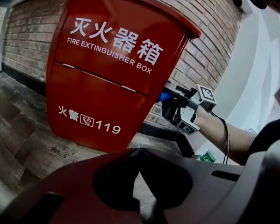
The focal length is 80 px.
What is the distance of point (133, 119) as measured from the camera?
0.246 metres

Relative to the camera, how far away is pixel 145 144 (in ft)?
1.664

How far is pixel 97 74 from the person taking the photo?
0.168m

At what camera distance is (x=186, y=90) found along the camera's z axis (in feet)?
0.747

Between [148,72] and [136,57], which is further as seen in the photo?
[148,72]

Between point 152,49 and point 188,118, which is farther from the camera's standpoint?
point 188,118

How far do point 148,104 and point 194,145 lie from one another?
0.556 m

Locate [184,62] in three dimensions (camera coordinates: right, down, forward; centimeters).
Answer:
(24.5, -27.2, 36.7)

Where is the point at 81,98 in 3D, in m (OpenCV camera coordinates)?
(-0.160, -0.037, 0.192)

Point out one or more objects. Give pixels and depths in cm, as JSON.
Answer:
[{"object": "dark skirting ledge", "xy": [166, 134], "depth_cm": 60.6}, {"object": "red fire extinguisher box", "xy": [113, 70], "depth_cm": 16.8}]

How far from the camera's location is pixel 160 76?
0.184 m

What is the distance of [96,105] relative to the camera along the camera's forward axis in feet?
0.682

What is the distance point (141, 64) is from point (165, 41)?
0.074 m

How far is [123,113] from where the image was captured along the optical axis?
0.758 ft

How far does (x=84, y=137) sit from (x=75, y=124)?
0.067m

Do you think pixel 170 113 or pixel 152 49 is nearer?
pixel 152 49

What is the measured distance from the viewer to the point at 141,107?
0.744 feet

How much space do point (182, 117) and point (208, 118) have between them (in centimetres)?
8.4
